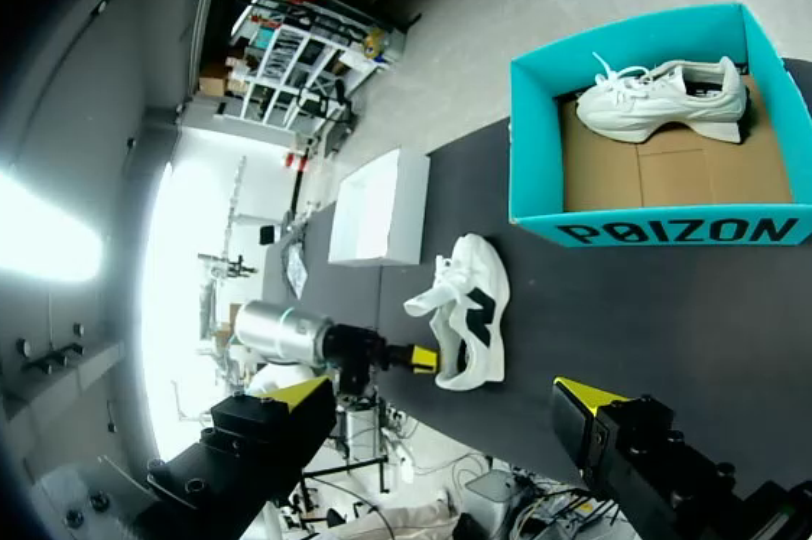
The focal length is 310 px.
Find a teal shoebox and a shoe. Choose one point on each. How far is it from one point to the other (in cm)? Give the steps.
Teal shoebox: at (568, 75), depth ≈ 40.3 cm
Shoe: at (468, 295), depth ≈ 53.4 cm
Offset across the image ≈ 40.5 cm
Depth offset = 53.4 − 40.3 = 13.1 cm
Straight-line distance = √(offset across the image² + depth offset²) = √(40.5² + 13.1²) = 42.6 cm
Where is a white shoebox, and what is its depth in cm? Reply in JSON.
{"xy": [379, 212], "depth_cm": 92.7}
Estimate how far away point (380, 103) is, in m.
2.885
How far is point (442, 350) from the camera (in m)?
0.548
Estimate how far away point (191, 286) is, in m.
3.264
